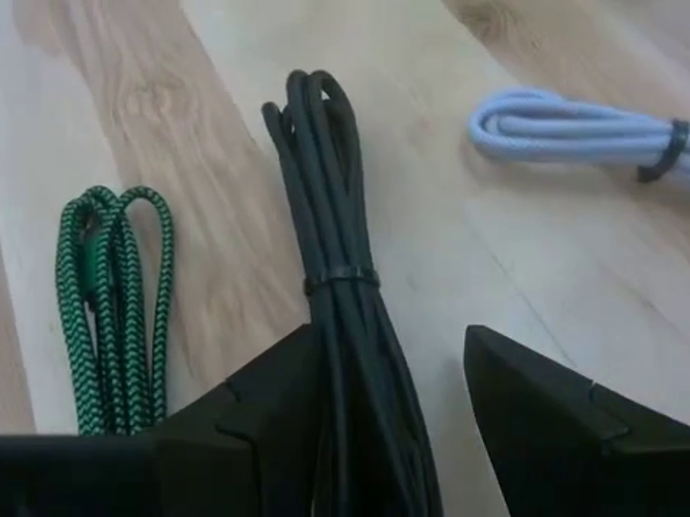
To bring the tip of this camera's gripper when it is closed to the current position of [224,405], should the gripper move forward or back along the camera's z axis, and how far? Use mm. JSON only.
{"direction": "back", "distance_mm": 43}

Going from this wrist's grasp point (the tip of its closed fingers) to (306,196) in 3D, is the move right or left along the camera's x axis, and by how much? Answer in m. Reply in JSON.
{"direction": "left", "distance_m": 0.022}

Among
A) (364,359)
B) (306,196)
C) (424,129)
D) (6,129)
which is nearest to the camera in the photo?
(364,359)

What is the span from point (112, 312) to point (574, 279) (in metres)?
0.127

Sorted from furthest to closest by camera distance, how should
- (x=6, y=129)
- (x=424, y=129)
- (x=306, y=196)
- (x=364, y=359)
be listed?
(x=6, y=129) → (x=424, y=129) → (x=306, y=196) → (x=364, y=359)

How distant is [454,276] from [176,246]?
0.280 ft

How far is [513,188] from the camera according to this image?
141 mm

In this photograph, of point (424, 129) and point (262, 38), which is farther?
point (262, 38)

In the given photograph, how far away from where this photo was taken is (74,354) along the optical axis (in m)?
0.121

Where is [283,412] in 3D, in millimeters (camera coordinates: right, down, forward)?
(-9, 24, 71)

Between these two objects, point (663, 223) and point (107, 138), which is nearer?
point (663, 223)

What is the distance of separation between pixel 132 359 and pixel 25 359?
4.1cm

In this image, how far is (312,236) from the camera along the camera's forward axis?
120 mm

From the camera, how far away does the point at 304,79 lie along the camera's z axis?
0.140m

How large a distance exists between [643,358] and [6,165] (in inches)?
8.36

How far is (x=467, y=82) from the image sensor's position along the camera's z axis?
161 millimetres

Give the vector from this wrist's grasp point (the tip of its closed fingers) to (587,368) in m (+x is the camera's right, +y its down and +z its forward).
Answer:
(0.050, 0.009, 0.009)

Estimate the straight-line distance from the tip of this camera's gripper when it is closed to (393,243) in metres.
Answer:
0.038

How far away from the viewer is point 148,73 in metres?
0.180

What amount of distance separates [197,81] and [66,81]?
0.179 feet

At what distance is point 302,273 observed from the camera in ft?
0.451

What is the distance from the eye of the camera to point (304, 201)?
125 mm

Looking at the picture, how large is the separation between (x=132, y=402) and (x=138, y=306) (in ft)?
0.088

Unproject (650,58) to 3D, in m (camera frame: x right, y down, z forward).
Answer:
(0.104, -0.068, 0.156)

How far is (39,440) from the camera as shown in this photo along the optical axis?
36mm

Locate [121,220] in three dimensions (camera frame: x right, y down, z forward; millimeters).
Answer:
(-67, -11, 141)

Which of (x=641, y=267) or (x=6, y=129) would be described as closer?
(x=641, y=267)
